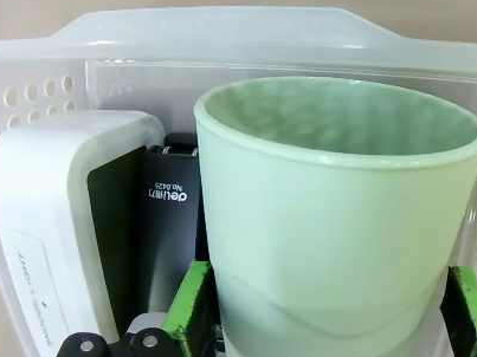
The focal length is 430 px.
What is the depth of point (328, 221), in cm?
8.7
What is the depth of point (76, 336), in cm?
8.8
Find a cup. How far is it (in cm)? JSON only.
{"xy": [341, 206], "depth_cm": 8.5}
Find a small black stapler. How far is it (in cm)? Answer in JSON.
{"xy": [169, 206], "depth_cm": 14.8}
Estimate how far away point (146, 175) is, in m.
0.151
